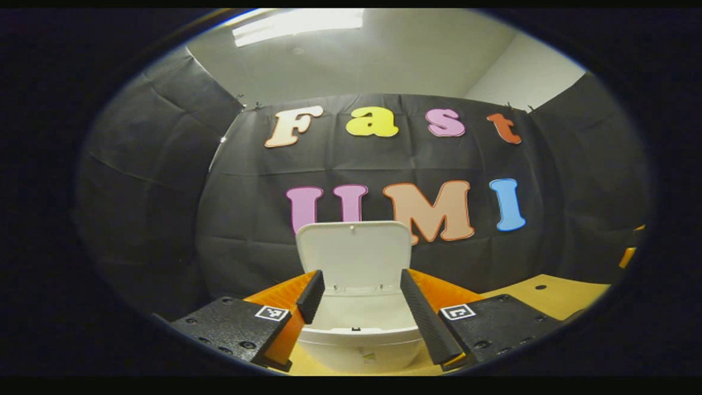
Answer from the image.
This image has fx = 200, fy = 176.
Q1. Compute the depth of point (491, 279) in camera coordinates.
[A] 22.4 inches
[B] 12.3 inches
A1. A

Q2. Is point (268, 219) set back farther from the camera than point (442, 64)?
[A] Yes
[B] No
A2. B

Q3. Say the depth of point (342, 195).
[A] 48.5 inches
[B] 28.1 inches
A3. B

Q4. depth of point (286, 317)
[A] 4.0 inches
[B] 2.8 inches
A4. B

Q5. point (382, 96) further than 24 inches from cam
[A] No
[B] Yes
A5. B

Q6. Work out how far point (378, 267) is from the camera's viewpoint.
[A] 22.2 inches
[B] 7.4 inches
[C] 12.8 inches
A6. C

